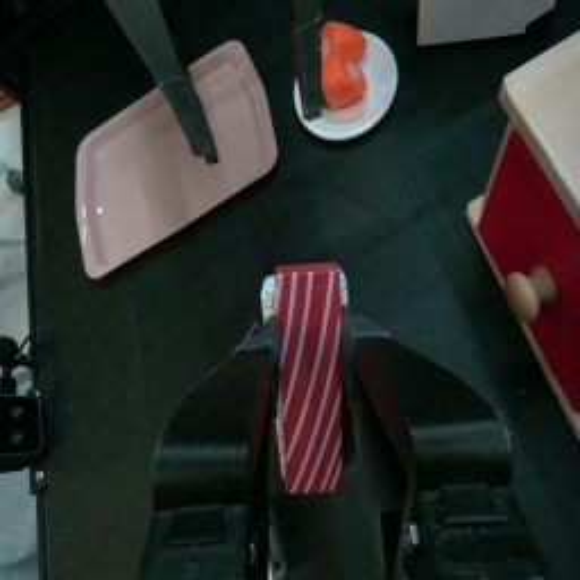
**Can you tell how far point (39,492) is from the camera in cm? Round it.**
Roughly 33 cm.

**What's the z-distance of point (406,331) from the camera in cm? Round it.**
Roughly 28 cm.

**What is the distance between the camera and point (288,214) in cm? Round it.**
Roughly 34 cm.

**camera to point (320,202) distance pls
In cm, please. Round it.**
Roughly 33 cm.

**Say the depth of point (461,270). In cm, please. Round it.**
Roughly 28 cm.

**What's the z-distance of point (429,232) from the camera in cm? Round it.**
Roughly 30 cm.

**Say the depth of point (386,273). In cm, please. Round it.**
Roughly 30 cm.

